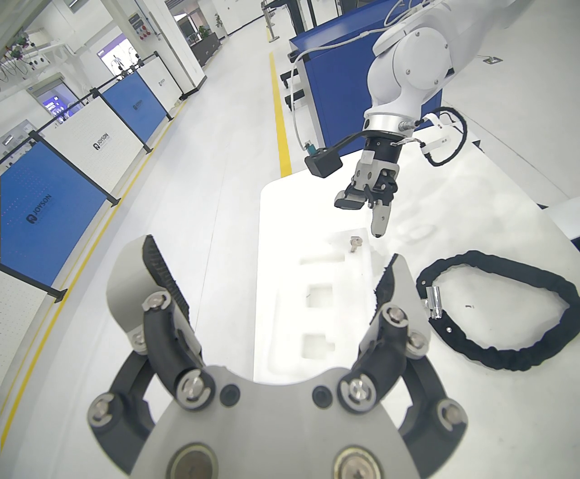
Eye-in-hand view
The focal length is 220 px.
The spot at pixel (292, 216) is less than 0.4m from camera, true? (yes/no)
no

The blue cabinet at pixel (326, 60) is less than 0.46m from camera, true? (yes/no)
no

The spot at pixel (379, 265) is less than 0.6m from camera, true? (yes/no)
yes

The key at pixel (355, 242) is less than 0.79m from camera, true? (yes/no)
yes

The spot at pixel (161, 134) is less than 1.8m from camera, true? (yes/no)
no

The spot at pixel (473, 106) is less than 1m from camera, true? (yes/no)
no

